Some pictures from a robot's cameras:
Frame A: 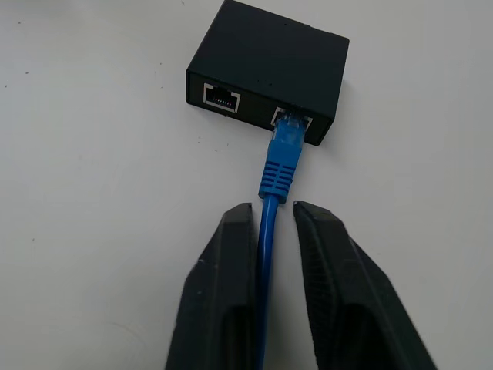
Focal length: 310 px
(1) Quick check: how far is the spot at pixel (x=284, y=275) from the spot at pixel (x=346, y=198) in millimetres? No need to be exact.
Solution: 41 mm
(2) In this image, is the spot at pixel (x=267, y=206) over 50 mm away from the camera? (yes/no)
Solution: yes
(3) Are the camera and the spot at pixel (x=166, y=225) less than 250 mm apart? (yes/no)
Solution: yes
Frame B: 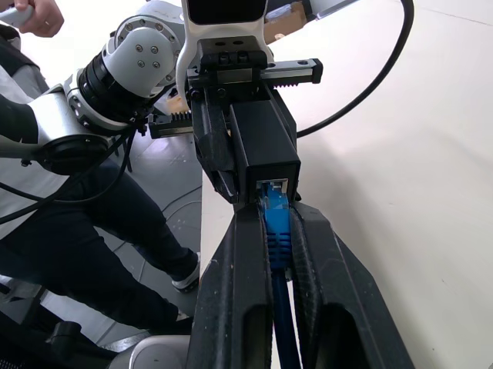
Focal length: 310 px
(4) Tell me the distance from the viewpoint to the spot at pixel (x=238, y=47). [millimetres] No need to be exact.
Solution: 156 mm
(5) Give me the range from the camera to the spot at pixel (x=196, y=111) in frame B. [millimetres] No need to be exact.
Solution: 147 mm
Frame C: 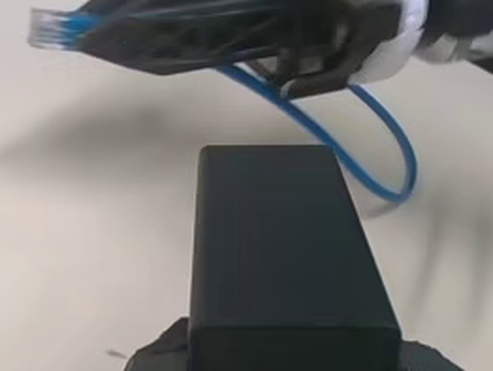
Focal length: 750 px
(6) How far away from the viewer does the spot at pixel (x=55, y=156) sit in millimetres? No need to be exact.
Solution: 293 mm
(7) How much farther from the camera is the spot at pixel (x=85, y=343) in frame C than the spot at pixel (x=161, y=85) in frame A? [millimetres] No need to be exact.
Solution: 94 mm
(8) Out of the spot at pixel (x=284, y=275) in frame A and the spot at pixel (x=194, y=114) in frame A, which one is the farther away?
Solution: the spot at pixel (x=194, y=114) in frame A
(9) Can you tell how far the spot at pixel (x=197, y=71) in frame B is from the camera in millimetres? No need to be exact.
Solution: 157 mm
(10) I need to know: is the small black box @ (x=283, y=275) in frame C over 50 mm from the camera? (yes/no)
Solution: yes
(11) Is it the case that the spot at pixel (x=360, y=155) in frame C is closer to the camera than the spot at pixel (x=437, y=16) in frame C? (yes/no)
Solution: no
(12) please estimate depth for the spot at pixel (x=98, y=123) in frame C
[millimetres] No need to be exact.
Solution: 326 mm
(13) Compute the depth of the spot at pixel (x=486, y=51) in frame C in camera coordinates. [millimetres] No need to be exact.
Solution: 315 mm
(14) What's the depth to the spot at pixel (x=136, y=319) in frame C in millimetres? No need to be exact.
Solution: 237 mm
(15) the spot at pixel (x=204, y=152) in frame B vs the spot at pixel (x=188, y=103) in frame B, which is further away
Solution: the spot at pixel (x=188, y=103) in frame B
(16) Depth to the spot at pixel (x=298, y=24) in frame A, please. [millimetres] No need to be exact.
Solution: 123 mm
